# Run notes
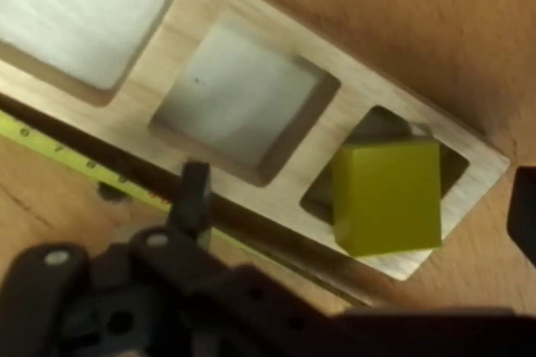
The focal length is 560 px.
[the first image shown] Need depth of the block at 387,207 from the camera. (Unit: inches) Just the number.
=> 6.2
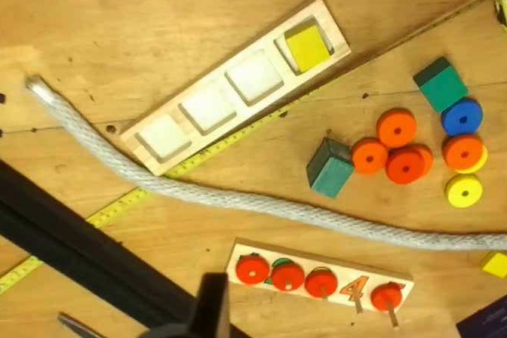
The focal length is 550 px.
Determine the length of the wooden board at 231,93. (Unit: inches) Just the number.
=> 8.6
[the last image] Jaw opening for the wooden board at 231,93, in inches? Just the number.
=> 2.2
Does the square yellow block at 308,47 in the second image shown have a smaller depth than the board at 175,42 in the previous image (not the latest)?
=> no
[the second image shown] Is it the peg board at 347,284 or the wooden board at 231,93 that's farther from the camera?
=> peg board
